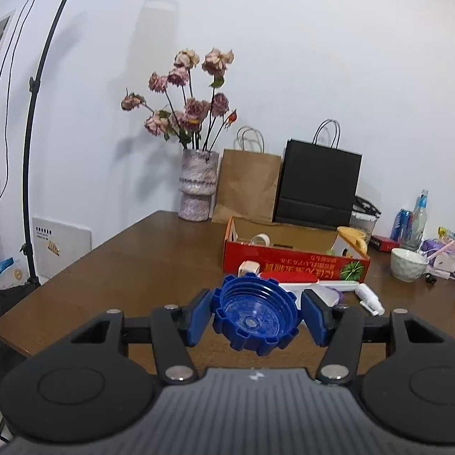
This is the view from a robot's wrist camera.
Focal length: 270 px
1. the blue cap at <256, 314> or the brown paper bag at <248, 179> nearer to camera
The blue cap
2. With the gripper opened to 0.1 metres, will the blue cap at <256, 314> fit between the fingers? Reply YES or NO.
YES
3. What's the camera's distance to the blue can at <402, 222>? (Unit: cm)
95.4 centimetres
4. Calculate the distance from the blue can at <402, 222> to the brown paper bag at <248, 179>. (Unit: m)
0.632 metres
